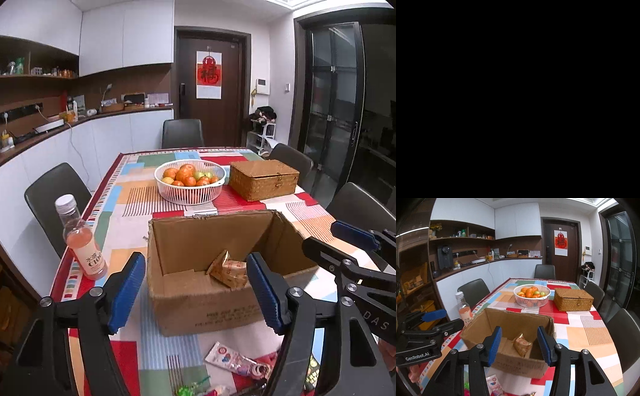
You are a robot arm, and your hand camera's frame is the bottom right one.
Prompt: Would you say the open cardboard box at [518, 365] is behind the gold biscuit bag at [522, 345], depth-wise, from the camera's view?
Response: No

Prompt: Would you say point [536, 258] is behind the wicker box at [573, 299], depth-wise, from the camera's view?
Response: Yes

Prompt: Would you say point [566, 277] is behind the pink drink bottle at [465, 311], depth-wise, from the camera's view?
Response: Yes

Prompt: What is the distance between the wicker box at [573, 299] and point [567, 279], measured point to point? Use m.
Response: I get 2.103 m.

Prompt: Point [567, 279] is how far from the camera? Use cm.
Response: Approximately 223.7 cm.

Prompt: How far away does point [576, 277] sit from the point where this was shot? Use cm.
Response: Roughly 203.9 cm from the viewpoint.

